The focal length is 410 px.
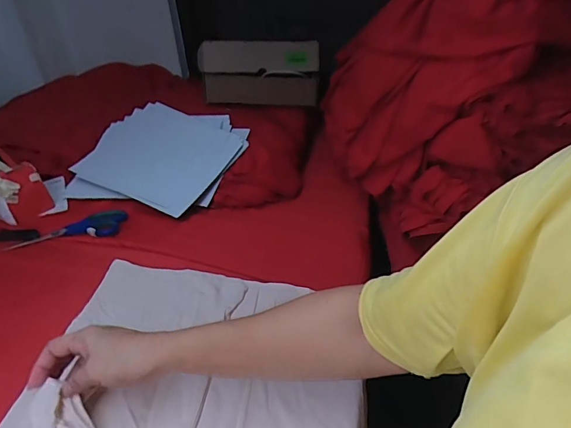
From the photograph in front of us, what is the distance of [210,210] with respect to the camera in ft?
2.457

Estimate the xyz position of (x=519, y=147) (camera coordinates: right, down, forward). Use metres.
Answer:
(0.336, -0.095, 0.568)

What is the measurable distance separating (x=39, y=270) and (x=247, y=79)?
58.7 centimetres

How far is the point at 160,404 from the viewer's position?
0.446m

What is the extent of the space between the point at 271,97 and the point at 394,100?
15.67 inches

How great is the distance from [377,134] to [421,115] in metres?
0.080

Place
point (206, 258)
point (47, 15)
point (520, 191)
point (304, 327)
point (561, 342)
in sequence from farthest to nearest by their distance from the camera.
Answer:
point (47, 15), point (206, 258), point (304, 327), point (520, 191), point (561, 342)

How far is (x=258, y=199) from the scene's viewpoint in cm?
75.4

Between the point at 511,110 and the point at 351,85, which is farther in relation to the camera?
the point at 351,85

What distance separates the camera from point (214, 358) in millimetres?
399

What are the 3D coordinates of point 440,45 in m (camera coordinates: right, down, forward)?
(0.244, -0.266, 0.630)

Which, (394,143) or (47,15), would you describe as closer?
(394,143)

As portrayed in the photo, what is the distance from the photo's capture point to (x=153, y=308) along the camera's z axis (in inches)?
21.99

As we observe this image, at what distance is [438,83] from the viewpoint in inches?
24.09

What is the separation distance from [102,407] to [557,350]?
42.6 centimetres

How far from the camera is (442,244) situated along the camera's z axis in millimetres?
277

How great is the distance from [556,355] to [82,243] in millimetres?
671

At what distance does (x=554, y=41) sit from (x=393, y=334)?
50.4cm

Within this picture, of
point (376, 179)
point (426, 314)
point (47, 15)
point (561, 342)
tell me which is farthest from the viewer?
point (47, 15)

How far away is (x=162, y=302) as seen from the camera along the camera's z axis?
0.567m

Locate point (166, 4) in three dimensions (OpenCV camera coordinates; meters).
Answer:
(-0.336, -0.594, 1.171)

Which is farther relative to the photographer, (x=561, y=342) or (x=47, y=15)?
(x=47, y=15)

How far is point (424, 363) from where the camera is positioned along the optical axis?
30.6cm
